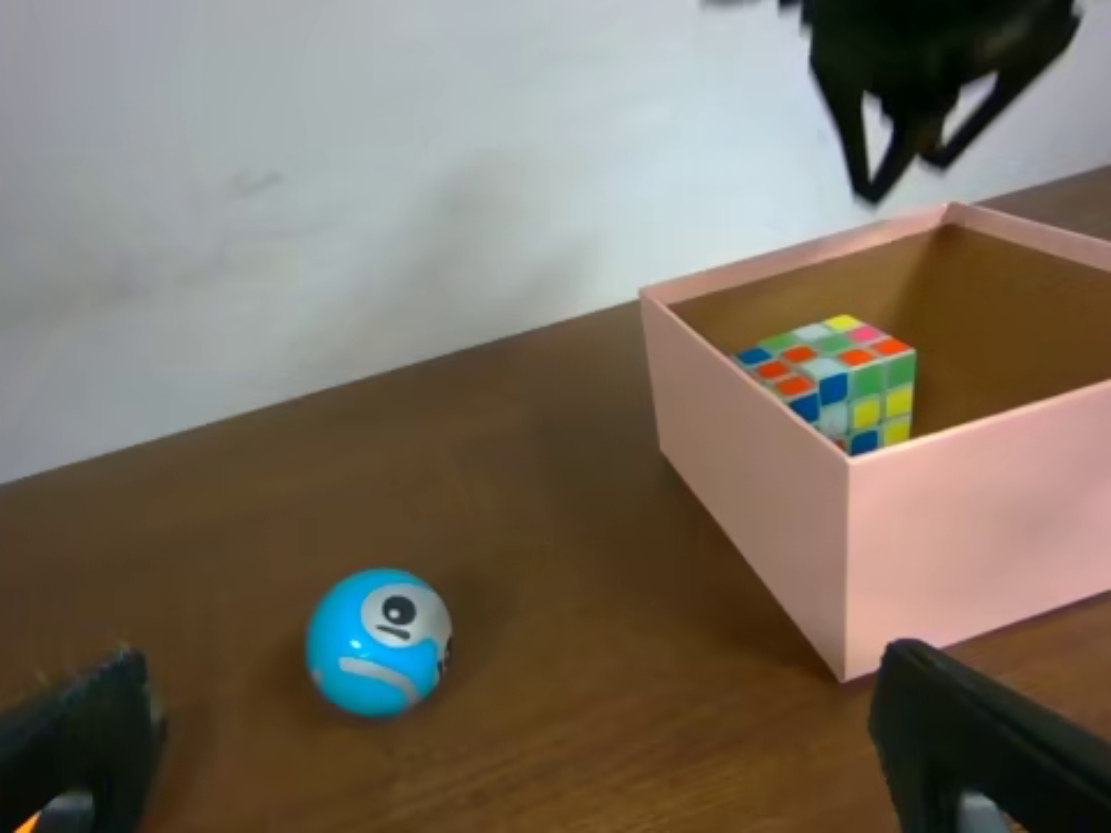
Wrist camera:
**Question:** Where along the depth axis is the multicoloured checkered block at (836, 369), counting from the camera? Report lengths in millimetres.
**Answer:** 367 mm

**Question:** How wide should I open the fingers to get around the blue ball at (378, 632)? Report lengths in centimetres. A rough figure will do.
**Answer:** 6 cm

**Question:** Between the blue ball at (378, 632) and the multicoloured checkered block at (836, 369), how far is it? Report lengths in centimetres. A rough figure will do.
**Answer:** 25 cm

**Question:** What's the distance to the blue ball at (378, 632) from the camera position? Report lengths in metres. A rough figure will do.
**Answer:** 0.28 m

